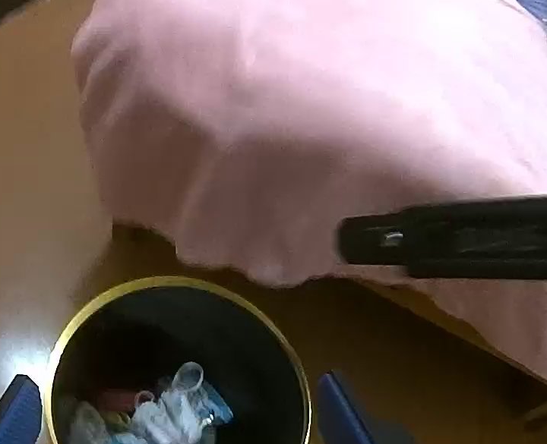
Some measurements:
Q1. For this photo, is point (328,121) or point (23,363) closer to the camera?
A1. point (328,121)

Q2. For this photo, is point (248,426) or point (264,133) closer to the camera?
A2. point (264,133)

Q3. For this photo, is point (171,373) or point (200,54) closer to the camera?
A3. point (200,54)

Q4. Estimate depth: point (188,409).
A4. 0.498m

